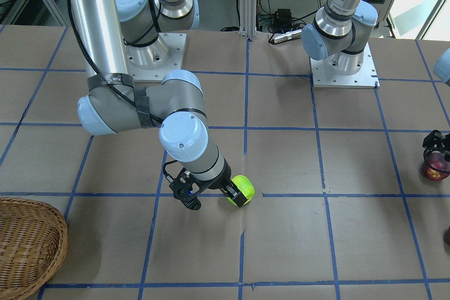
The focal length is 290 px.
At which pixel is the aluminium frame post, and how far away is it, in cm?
(247, 12), 109.9 cm
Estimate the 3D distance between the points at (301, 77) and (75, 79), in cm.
82.0
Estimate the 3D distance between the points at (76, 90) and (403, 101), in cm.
116.8
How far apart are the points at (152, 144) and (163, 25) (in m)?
0.39
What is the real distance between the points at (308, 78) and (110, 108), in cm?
74.3
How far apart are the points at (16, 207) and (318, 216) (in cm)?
79.5
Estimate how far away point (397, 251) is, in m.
0.80
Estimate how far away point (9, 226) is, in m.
0.76
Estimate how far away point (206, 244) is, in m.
0.78
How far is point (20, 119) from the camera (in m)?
0.94
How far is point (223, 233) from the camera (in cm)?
79.7
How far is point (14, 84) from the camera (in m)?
1.01
